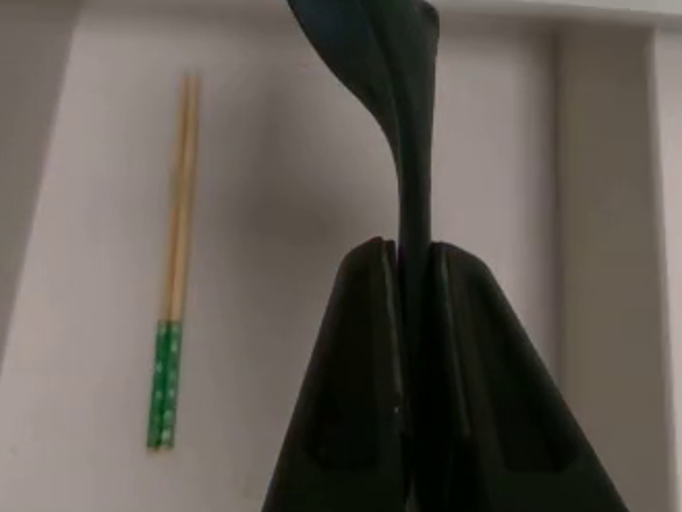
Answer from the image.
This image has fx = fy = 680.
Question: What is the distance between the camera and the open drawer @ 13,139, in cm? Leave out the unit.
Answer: 38.6

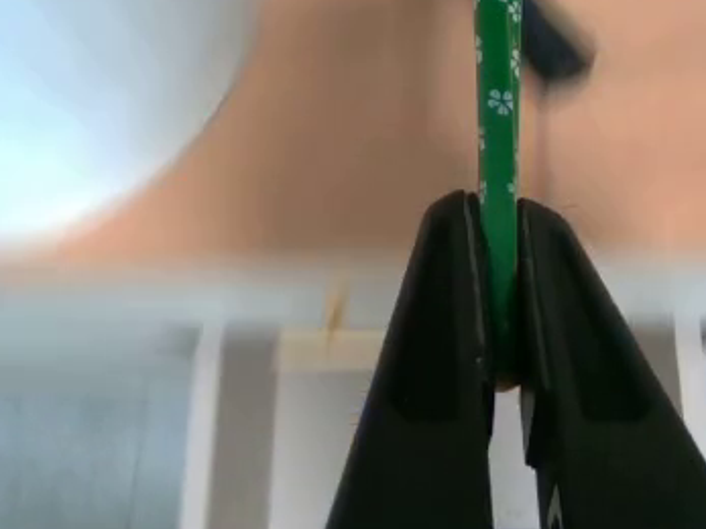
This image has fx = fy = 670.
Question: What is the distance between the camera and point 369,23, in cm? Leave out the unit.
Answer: 25.0

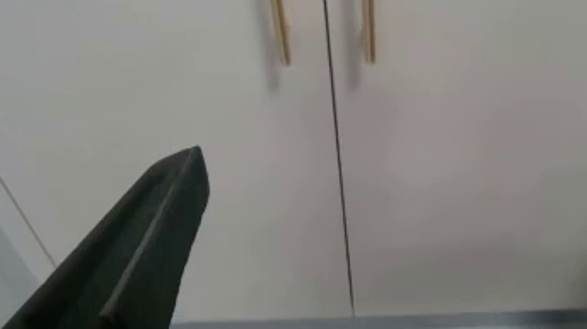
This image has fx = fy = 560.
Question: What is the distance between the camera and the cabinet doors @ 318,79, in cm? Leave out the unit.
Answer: 58.6

